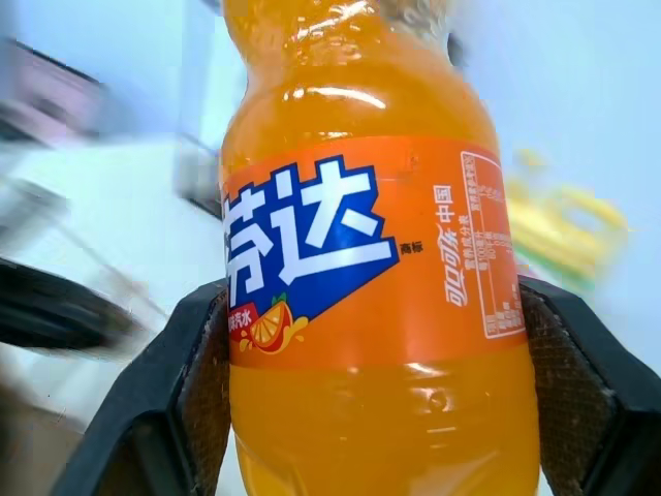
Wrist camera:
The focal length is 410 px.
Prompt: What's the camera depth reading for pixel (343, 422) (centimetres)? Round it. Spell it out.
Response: Six centimetres.

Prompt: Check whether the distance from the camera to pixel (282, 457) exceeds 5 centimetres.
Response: Yes.

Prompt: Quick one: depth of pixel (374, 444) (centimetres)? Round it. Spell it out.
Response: Six centimetres.

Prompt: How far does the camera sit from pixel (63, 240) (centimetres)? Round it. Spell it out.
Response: Forty-eight centimetres.

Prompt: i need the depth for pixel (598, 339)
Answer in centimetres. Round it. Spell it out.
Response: Seven centimetres.

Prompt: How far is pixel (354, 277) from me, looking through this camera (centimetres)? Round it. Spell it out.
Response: Seven centimetres.

